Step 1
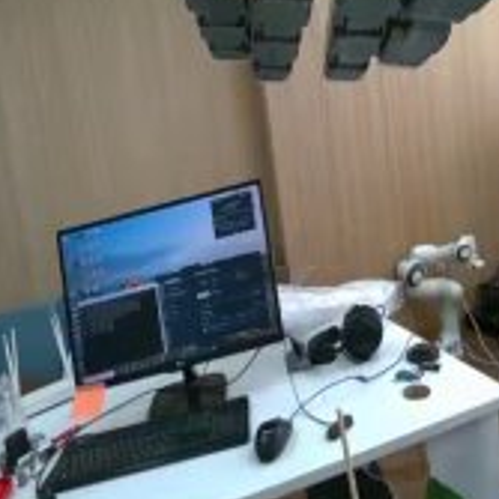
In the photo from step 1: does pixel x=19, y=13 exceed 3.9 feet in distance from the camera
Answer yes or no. yes
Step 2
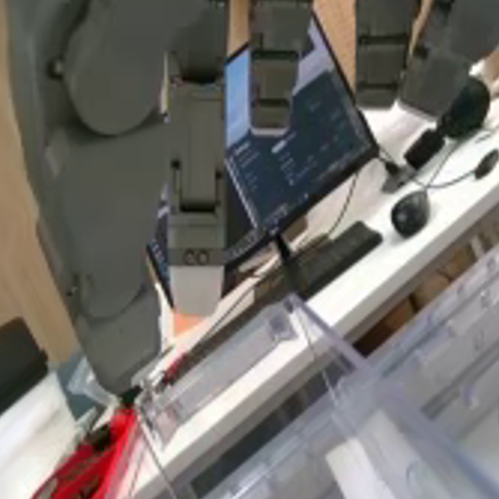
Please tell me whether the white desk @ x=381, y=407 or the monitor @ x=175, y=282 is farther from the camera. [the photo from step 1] the monitor
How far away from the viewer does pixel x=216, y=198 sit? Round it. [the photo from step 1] 4 feet
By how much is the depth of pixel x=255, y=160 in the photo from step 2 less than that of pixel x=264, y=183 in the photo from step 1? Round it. 6 feet
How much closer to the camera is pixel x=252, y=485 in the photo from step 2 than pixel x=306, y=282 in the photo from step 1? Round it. 8 feet
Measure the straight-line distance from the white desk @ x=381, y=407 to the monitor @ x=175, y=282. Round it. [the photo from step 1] 2 feet
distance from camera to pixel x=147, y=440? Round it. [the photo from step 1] 3 feet
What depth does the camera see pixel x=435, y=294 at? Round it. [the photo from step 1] 9 feet
